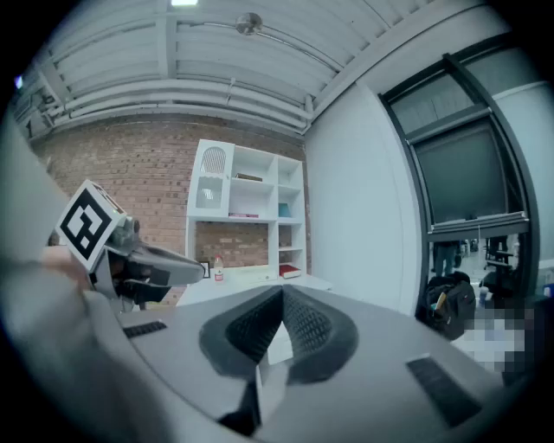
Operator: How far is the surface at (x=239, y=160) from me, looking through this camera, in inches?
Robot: I'd say 47.1 in.
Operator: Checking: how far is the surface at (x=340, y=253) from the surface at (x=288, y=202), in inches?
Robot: Around 30.3 in.
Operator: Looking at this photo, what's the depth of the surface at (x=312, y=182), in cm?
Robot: The depth is 159.6 cm.
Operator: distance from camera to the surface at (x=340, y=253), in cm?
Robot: Its depth is about 116.9 cm.
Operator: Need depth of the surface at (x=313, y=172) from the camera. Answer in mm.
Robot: Around 1577 mm.
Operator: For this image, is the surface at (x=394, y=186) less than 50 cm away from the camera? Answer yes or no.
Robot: no
